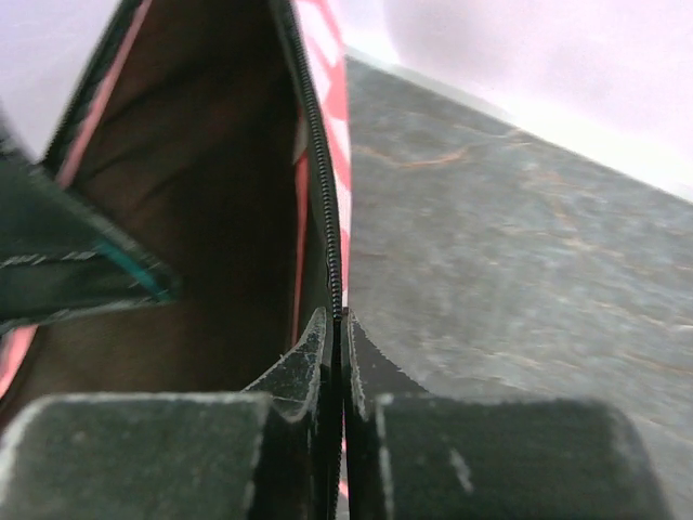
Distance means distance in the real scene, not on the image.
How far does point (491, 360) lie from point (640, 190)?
235mm

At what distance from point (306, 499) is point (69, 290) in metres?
0.153

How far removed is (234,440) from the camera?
0.104ft

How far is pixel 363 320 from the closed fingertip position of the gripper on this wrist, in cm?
25.9

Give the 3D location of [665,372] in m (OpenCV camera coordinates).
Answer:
(0.262, 0.091, 0.342)

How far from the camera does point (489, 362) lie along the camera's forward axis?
1.210 feet

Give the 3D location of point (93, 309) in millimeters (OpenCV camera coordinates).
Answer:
(-104, 20, 174)

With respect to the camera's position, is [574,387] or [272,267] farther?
[574,387]

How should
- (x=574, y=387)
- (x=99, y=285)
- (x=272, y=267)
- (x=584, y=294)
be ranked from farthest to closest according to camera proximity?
(x=584, y=294) > (x=574, y=387) > (x=272, y=267) > (x=99, y=285)

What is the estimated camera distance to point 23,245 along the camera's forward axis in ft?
0.510

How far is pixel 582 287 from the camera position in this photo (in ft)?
1.260

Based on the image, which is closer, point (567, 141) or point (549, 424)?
point (549, 424)

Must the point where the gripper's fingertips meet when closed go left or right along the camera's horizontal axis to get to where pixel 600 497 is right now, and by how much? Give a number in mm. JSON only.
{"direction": "right", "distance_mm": 20}

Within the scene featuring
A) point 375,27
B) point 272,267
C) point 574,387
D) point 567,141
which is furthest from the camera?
point 375,27

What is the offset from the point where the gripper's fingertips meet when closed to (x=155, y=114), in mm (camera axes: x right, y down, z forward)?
(-80, -84, 32)

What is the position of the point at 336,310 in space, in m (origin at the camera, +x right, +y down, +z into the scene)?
(-0.003, 0.015, 0.132)

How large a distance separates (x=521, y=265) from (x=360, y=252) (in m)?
0.157

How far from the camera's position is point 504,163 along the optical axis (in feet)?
1.504

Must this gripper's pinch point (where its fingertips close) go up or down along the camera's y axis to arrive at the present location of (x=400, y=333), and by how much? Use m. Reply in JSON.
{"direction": "down", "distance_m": 0.046}

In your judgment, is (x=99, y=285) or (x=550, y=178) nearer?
(x=99, y=285)

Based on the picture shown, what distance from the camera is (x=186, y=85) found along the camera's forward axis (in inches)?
7.42

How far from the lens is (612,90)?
406 millimetres

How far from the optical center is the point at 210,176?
198mm

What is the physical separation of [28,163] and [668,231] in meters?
0.485

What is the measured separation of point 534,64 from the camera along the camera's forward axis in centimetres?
44.1

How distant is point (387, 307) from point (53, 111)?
46.5 centimetres

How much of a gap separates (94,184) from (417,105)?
0.426m
